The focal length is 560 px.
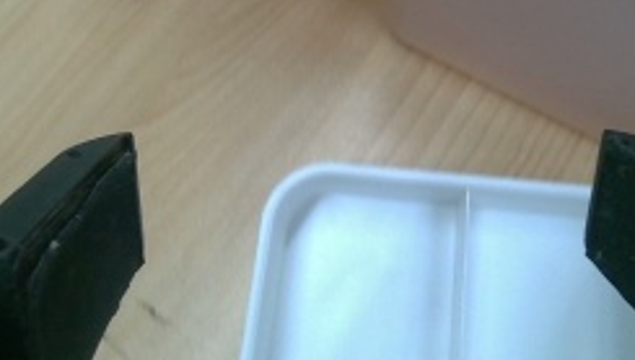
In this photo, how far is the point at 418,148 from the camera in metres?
0.25

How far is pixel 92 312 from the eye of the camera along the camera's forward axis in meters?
0.08

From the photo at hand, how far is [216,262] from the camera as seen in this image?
0.825ft

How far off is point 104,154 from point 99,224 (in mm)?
11

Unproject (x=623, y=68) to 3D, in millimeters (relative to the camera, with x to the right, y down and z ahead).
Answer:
(105, -39, 193)

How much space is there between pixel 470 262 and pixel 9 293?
0.20 m

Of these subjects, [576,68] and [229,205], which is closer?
[576,68]

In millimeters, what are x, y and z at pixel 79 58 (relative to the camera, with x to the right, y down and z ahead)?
(-126, -64, 289)

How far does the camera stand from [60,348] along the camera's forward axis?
0.07m

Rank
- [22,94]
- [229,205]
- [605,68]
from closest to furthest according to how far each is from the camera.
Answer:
[605,68] → [229,205] → [22,94]

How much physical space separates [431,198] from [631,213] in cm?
16.0

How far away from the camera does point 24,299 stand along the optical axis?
2.53 inches

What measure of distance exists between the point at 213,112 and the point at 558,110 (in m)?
0.16

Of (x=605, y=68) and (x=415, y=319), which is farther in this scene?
(x=415, y=319)

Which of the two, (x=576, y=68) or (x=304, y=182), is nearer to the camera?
(x=576, y=68)

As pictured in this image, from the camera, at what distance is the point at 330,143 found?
0.26m

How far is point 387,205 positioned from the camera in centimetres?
24.9

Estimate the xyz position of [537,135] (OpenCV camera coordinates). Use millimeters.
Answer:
(97, -20, 250)

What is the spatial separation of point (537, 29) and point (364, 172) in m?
0.09

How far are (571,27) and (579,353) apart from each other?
126mm

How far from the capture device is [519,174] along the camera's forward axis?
24.7 centimetres

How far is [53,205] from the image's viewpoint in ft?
0.23

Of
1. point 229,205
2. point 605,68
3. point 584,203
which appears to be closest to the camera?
point 605,68
